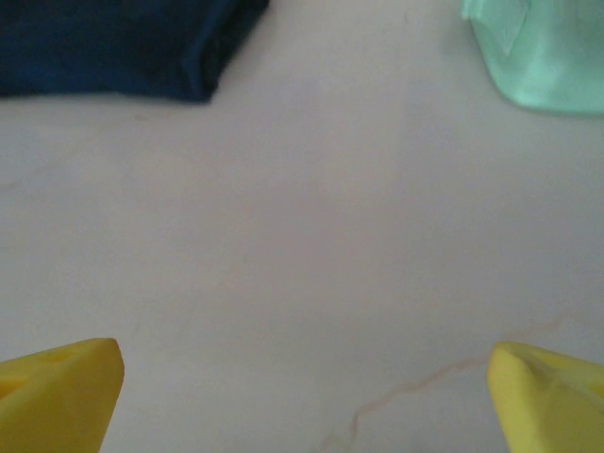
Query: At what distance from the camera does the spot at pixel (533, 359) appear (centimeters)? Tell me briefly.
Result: Somewhere near 7.9 centimetres.
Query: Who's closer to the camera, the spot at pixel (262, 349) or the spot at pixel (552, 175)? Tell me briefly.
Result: The spot at pixel (262, 349) is the nearer one.
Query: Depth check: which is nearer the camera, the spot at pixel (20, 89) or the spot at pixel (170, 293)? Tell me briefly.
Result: The nearer one is the spot at pixel (170, 293).
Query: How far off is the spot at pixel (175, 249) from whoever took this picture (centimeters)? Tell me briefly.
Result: Its depth is about 20.3 centimetres.
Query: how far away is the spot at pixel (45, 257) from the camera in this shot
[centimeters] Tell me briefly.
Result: Estimated at 20.8 centimetres.
